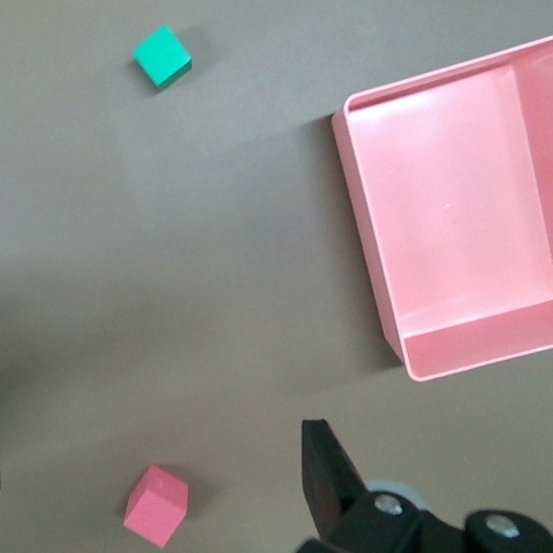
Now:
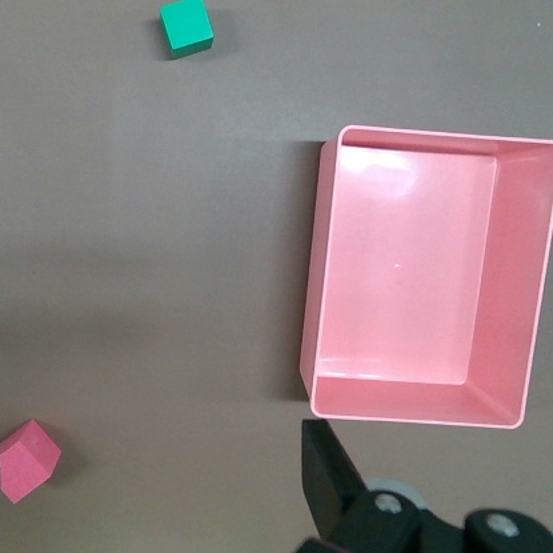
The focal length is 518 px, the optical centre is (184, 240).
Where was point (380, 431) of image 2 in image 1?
[487, 370]
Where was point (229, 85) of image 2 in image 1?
[222, 96]
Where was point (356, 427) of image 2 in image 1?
[465, 378]
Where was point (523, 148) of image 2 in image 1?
[534, 48]
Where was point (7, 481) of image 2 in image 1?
[148, 528]
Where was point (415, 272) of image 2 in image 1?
[467, 206]
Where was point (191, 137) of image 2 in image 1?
[204, 157]
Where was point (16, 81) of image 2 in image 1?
[28, 166]
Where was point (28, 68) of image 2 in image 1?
[34, 150]
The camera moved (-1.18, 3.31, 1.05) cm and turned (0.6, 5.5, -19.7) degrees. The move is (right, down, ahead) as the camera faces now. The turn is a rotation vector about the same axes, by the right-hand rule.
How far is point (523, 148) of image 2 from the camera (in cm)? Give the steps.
Match in image 1: (534, 48)
Lens distortion: small
Without the rotation = (534, 48) rotated by (-0.6, -5.5, 19.7) degrees = (505, 178)
Shift in y = 178 - 148 = 30 px
Pixels from centre = 178 - 240 = -62 px
Depth = (focal length × move down - pixels from centre × move ahead) / shift = (518 × 3.31 - (-62) × 1.05) / 30 = (1714.58 - (-65.1)) / 30 = 1779.68 / 30 = 59.3 cm
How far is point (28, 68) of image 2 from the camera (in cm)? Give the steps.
Match in image 1: (34, 150)
Lens distortion: small
Without the rotation = (34, 150) rotated by (-0.6, -5.5, 19.7) degrees = (20, 98)
Shift in y = 98 - 68 = 30 px
Pixels from centre = 98 - 240 = -142 px
Depth = (focal length × move down - pixels from centre × move ahead) / shift = (518 × 3.31 - (-142) × 1.05) / 30 = (1714.58 - (-149.1)) / 30 = 1863.68 / 30 = 62.1 cm
